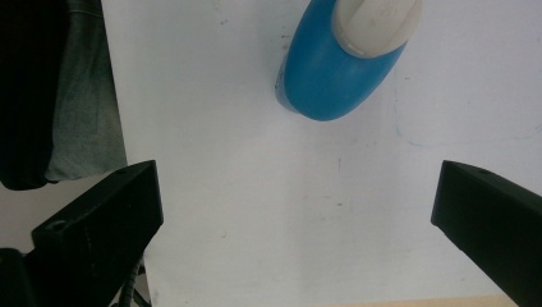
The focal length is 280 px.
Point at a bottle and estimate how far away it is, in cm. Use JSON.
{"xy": [353, 32], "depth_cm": 11.1}
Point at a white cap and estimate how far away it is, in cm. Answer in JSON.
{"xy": [375, 23], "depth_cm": 10.7}
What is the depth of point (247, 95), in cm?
29.4
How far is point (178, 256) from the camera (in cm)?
32.5
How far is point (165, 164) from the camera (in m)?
0.306
